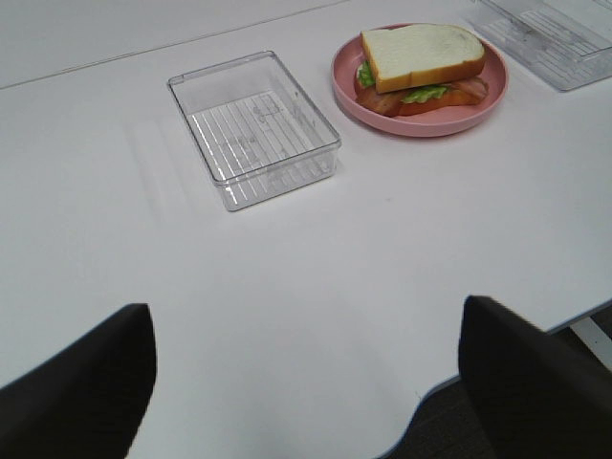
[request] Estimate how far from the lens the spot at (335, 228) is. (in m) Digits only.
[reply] 0.451
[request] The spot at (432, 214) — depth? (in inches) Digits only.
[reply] 18.0
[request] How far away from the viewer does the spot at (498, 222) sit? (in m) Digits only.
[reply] 0.447
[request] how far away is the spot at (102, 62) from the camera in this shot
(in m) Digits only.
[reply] 0.659
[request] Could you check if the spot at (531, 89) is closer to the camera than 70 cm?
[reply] yes
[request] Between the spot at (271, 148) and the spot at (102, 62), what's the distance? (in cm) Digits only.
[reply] 30.5
